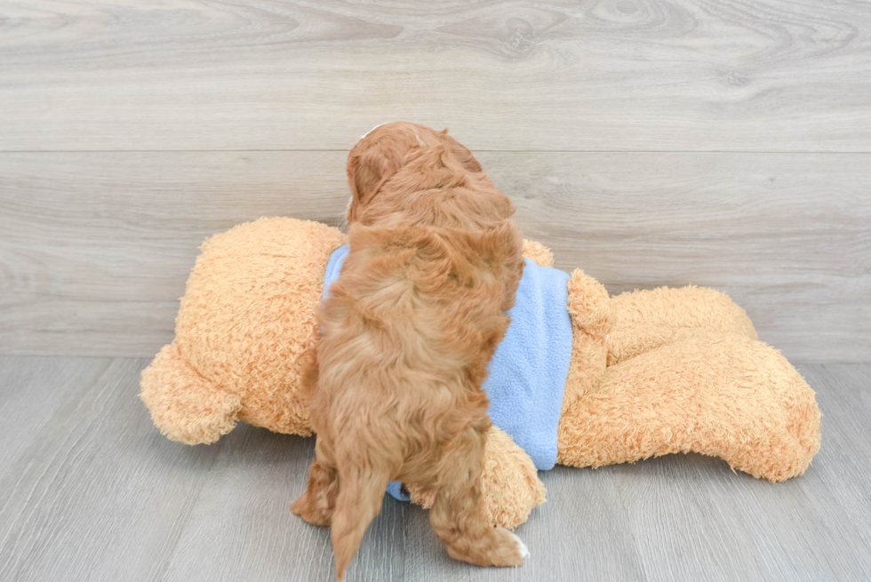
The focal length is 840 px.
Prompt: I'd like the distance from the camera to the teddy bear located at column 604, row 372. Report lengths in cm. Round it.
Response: 61cm

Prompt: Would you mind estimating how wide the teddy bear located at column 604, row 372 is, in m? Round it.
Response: 0.19m

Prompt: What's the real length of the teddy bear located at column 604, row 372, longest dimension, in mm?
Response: 440mm

